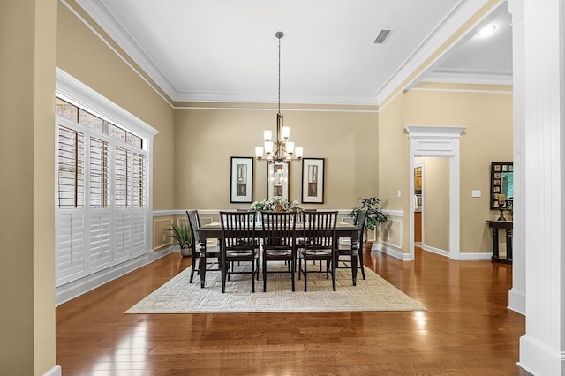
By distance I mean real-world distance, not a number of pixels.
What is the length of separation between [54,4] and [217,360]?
2301mm

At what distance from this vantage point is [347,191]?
679 centimetres

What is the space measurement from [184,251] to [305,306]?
347 centimetres

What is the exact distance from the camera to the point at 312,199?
673 cm

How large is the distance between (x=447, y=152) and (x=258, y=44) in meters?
3.84

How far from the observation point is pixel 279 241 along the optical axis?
3.71m

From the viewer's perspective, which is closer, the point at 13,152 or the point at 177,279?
the point at 13,152

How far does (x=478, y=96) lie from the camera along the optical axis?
5.78 metres

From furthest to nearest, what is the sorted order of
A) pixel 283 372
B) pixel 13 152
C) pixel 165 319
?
1. pixel 165 319
2. pixel 283 372
3. pixel 13 152

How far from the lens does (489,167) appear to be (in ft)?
18.9

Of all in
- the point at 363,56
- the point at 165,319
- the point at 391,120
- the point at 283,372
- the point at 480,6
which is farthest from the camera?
the point at 391,120

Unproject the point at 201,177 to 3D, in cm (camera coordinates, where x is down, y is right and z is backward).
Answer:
(-21, -170, -665)

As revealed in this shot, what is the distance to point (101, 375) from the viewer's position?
1.90m

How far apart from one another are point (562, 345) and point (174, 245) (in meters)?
6.02

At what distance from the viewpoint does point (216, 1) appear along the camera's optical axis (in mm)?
3521

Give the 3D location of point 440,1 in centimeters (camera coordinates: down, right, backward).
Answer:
(-207, 174, -351)

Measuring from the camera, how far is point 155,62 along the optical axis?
16.8 ft

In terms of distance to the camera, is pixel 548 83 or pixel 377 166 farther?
pixel 377 166

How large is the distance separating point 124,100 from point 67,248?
217cm

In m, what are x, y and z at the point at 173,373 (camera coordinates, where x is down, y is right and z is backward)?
(1.12, -0.66, -1.91)

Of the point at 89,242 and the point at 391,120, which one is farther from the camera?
the point at 391,120

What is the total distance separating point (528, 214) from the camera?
199 cm

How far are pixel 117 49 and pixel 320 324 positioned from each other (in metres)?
4.18
